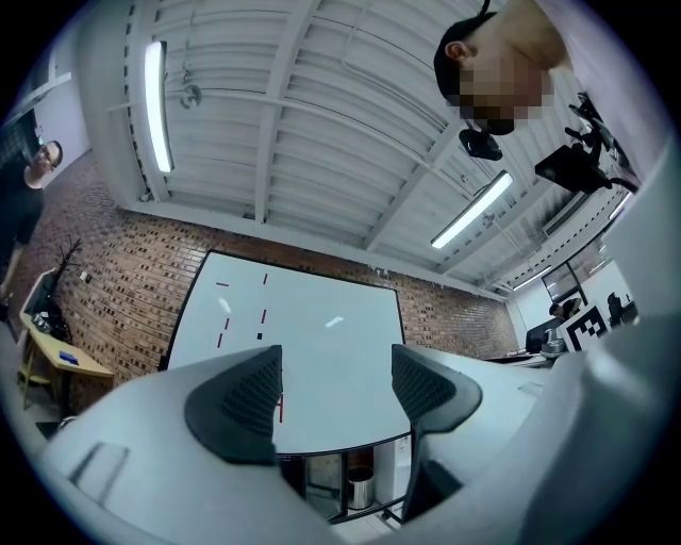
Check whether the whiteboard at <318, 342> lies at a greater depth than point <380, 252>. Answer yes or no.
No.

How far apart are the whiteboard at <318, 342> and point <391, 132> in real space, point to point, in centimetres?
Around 179.8 cm, point to point.

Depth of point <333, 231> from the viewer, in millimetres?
Looks like 2280 mm.

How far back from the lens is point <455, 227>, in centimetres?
About 162.7 cm from the camera.

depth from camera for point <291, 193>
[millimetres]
Maybe 1743 mm.

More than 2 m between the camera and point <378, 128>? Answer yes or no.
No.

